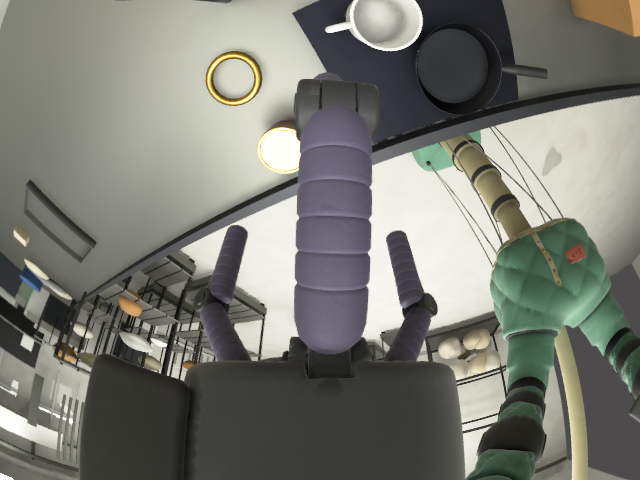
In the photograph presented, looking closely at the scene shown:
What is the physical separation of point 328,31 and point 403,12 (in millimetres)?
134

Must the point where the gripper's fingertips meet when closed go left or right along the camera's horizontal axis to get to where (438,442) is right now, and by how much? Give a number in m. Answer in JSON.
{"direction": "right", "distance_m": 0.022}

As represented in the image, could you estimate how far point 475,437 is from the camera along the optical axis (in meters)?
3.474

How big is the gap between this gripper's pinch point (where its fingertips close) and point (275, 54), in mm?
394

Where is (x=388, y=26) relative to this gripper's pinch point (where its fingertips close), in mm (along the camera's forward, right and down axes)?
(155, 112, -326)

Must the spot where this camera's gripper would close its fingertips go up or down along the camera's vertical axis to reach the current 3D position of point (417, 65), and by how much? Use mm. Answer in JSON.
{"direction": "up", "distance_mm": 276}

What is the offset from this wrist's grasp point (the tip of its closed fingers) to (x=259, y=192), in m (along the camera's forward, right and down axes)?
(0.477, -0.154, -0.098)

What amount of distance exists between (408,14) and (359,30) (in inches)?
3.45

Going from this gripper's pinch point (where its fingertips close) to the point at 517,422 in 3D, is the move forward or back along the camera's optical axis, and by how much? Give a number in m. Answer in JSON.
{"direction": "forward", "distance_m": 0.048}

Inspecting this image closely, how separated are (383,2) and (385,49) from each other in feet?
0.388

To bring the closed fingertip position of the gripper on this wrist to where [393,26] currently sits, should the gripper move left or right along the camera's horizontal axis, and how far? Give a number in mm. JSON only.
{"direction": "right", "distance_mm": 121}

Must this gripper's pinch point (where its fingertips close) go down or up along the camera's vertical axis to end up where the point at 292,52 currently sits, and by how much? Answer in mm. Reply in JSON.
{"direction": "up", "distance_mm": 315}

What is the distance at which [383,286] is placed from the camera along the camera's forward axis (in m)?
2.764

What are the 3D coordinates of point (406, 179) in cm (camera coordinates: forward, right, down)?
(162.8, 61.2, -42.8)

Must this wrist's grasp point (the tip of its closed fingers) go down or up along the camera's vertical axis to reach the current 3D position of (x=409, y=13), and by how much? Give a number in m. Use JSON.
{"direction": "up", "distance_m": 0.309}

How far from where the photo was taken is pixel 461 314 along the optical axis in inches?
142.75

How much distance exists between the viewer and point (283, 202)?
1.807 metres

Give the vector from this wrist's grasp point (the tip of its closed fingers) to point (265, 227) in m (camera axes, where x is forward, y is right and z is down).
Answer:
(1.886, -0.455, -0.081)

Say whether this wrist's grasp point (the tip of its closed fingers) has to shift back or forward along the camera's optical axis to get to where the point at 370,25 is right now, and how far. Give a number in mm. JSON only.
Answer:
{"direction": "forward", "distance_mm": 157}

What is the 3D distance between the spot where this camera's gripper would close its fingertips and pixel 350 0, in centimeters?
38.3
